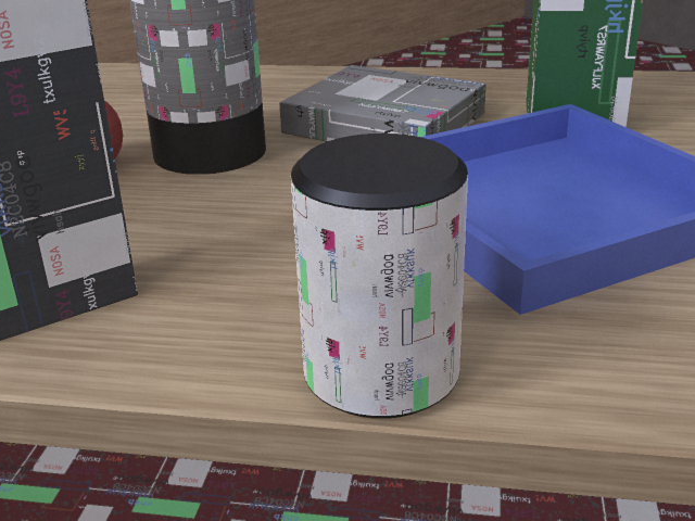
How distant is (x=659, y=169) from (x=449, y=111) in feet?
0.53

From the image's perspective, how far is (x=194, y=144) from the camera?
61.9 centimetres

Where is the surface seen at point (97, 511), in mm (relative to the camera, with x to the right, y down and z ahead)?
(-454, 456, 1543)

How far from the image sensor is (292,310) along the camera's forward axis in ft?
1.51

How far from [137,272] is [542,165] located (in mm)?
299

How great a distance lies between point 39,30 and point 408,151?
18.2 centimetres

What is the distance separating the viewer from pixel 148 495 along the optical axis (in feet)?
5.17

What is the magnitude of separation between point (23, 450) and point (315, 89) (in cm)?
127.1

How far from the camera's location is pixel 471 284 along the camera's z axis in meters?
0.48

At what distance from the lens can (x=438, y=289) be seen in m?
0.35

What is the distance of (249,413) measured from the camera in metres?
0.39

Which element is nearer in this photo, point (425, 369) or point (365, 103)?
point (425, 369)

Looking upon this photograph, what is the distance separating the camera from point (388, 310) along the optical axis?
349mm

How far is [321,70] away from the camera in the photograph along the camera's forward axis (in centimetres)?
85.4

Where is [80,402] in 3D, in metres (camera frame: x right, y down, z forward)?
(-0.125, 0.066, 0.398)

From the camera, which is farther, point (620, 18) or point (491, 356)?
point (620, 18)

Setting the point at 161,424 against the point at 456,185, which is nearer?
the point at 456,185
